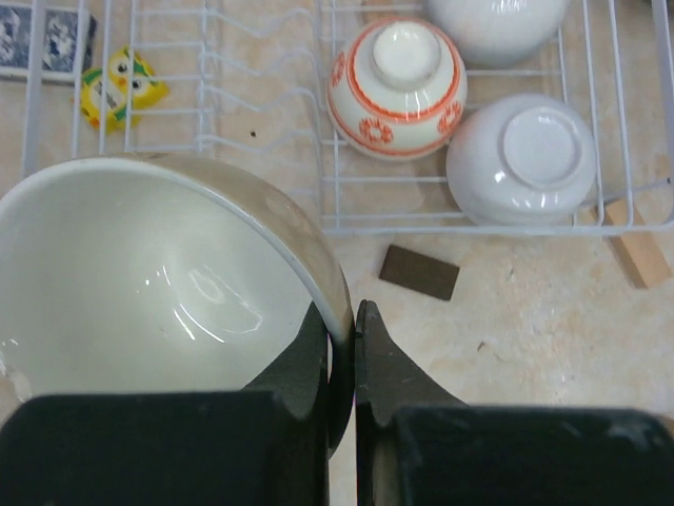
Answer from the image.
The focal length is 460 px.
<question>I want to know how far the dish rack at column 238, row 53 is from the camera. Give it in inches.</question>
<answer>That's 15.9 inches.</answer>
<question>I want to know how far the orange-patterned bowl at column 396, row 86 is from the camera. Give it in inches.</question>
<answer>That's 12.3 inches.</answer>
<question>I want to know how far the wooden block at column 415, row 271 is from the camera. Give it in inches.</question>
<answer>That's 14.5 inches.</answer>
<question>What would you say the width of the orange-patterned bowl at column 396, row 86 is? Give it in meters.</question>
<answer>I'd say 0.101 meters.</answer>
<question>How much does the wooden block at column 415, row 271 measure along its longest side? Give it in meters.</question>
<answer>That's around 0.058 meters.</answer>
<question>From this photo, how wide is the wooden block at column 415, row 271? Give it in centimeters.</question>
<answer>2.9 centimeters</answer>
